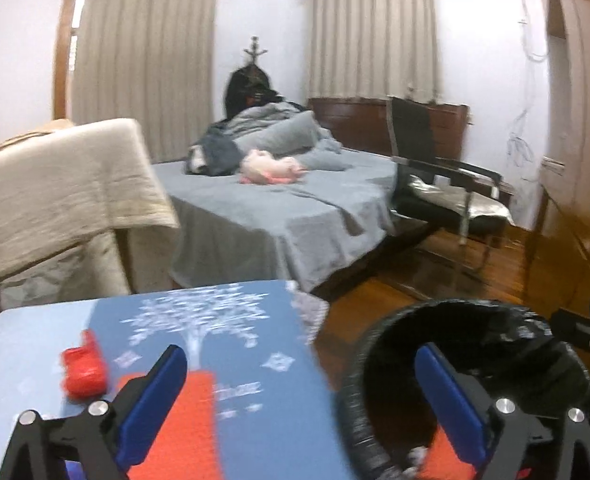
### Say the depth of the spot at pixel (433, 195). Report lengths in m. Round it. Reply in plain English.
The depth is 1.2 m.

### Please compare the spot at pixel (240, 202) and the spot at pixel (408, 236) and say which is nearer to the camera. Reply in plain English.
Pretty sure it's the spot at pixel (240, 202).

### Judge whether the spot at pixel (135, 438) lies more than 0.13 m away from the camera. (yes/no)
No

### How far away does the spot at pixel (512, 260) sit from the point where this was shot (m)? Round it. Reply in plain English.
Estimated at 1.7 m.

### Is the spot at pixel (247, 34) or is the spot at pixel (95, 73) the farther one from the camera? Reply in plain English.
Probably the spot at pixel (247, 34).

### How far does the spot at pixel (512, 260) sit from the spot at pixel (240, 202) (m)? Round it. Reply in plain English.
I get 1.9 m.

